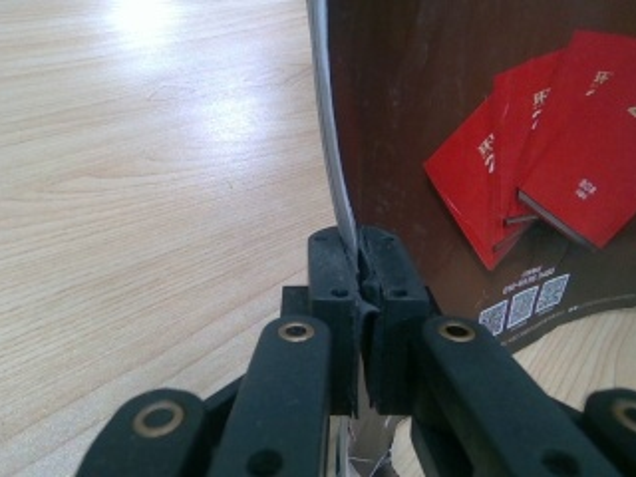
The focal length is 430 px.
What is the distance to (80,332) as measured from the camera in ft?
0.518

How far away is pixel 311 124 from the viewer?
27.7cm

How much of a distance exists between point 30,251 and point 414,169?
0.516 ft

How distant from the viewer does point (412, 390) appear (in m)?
0.079

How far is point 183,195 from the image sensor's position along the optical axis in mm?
214

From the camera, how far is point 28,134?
0.220m

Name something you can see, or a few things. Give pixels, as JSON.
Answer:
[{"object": "magazine", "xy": [519, 150]}]

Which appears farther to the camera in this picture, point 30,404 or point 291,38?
point 291,38

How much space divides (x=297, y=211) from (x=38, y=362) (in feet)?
0.421

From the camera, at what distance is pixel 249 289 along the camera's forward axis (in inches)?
7.32

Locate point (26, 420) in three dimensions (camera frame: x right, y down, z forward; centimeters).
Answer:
(-9.4, 5.9, 13.5)

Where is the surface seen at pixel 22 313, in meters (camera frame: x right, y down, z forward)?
(-0.111, 0.028, 0.158)

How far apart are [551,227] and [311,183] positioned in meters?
0.119

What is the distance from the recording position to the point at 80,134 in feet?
0.747

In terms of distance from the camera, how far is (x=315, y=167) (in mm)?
249

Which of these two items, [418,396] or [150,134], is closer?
[418,396]

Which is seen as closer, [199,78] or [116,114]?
[116,114]
